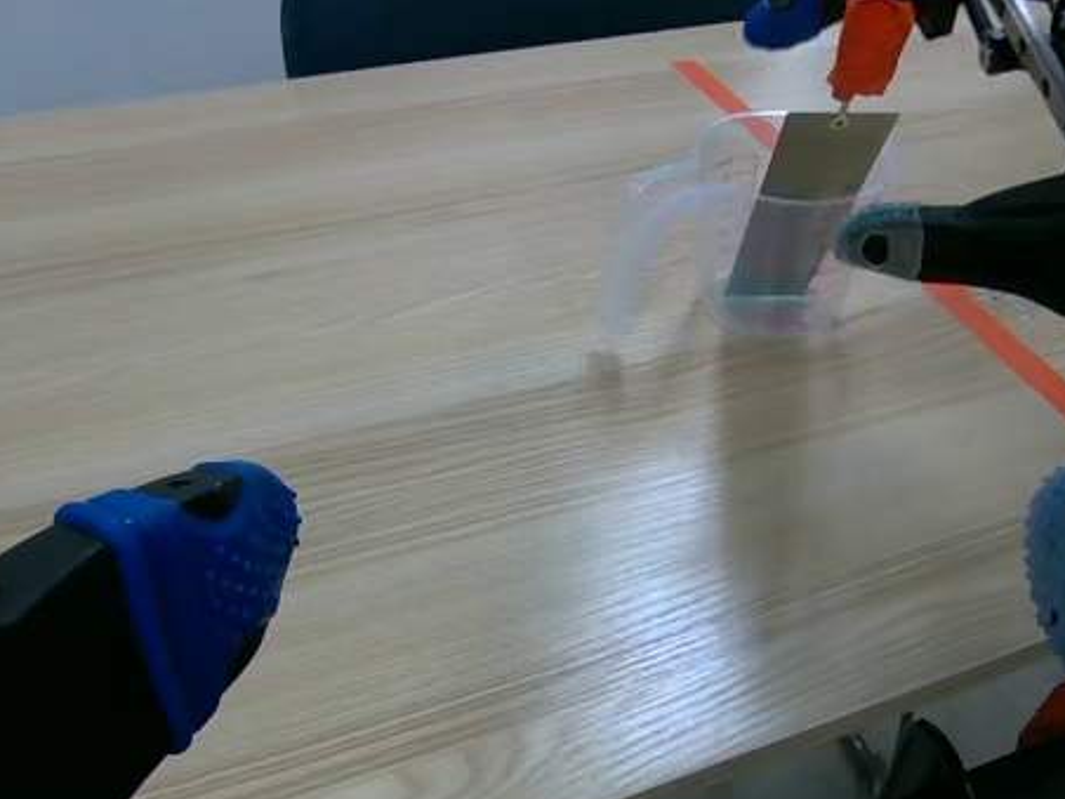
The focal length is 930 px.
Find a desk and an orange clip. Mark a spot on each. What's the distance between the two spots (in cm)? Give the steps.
Desk: pixel (418, 427), depth ≈ 41.7 cm
Orange clip: pixel (868, 43), depth ≈ 31.2 cm
Gap across the image ≈ 21.3 cm
Depth gap = 41.7 − 31.2 = 10.5 cm
Straight-line distance = √(gap across the image² + depth gap²) = √(21.3² + 10.5²) = 23.7 cm
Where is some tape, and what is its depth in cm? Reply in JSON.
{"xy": [1007, 354], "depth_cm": 46.3}
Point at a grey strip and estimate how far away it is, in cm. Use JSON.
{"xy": [799, 201], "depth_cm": 39.6}
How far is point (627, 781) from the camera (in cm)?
30.1
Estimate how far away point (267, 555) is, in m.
0.105
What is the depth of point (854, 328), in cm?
47.5
